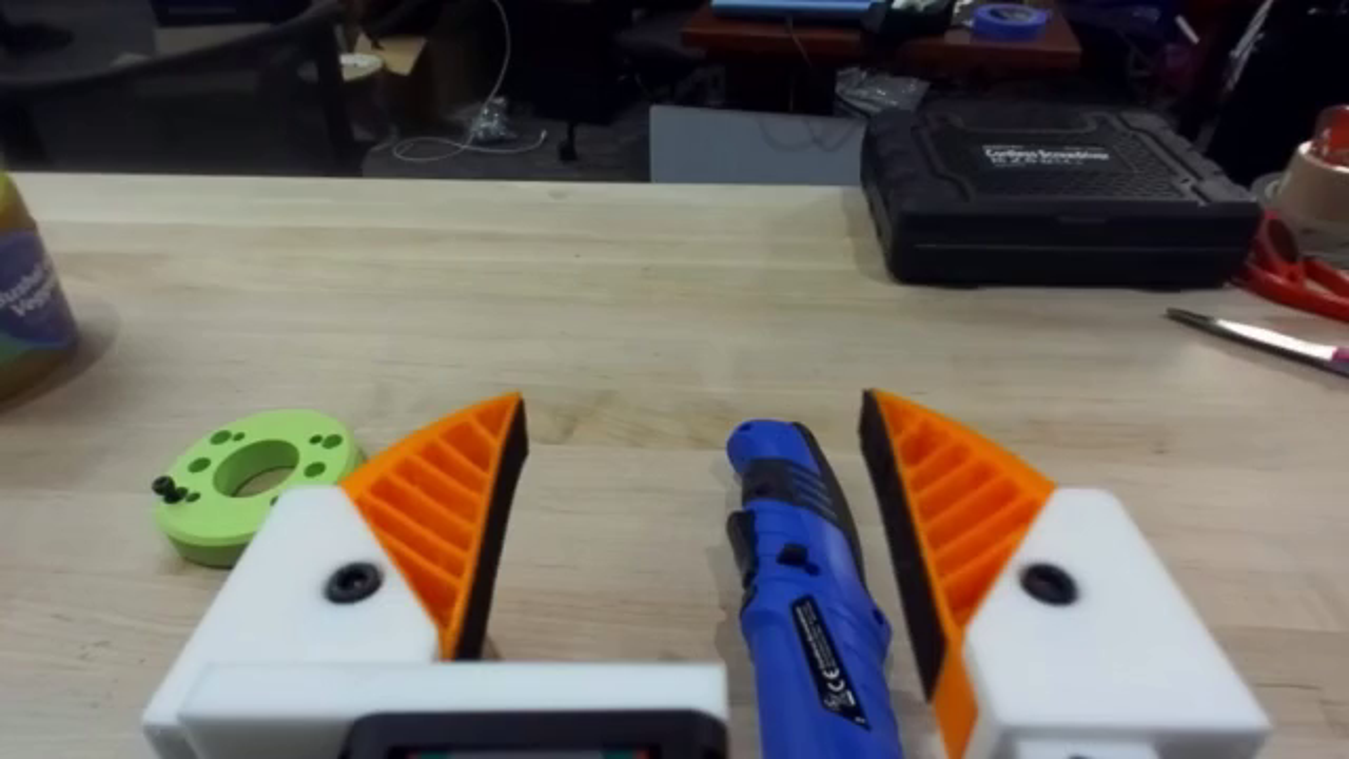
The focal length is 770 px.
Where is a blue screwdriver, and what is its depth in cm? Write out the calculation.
Pixel: (808, 570)
Edge pixels: (743, 600), (866, 583)
Size in the image = sqrt((866 - 743)^2 + (600 - 583)^2) = 124 px
True size: about 4.8 cm
Depth = focal length * true size / size in the image = 770 * 4.8 / 124 = 29.8 cm
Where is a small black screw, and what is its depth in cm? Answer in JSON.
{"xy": [163, 490], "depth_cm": 34.8}
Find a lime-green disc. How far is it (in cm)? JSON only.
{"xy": [251, 475], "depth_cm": 38.6}
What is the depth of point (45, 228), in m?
0.598
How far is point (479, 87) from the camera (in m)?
3.155
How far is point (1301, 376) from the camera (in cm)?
44.2
